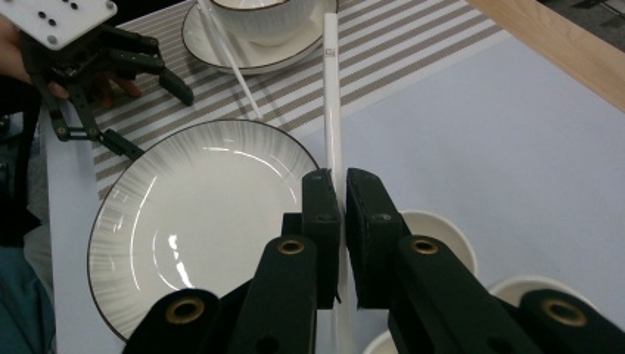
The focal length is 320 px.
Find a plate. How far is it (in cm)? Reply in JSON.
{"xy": [196, 202], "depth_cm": 27.4}
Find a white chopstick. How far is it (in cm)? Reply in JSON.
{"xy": [207, 22], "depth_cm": 38.7}
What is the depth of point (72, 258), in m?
0.278
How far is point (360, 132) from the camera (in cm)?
30.2
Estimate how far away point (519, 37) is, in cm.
36.8
